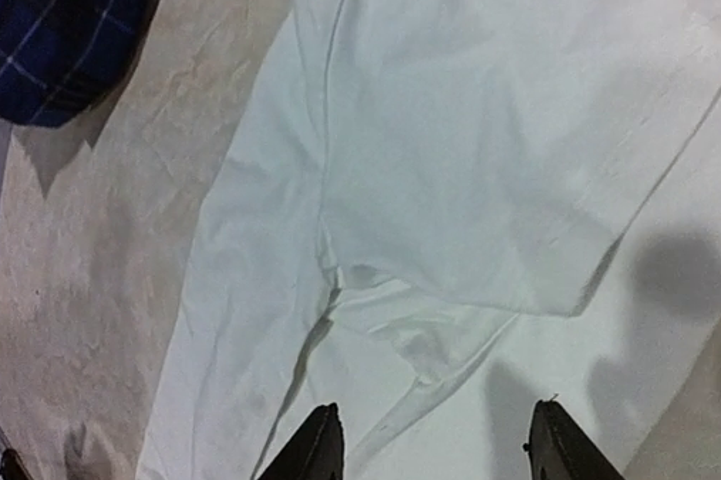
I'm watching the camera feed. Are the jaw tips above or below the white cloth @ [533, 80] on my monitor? Below
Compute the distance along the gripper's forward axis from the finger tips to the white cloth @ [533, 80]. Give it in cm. Roughly 13.1 centimetres
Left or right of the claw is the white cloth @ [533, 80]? Right
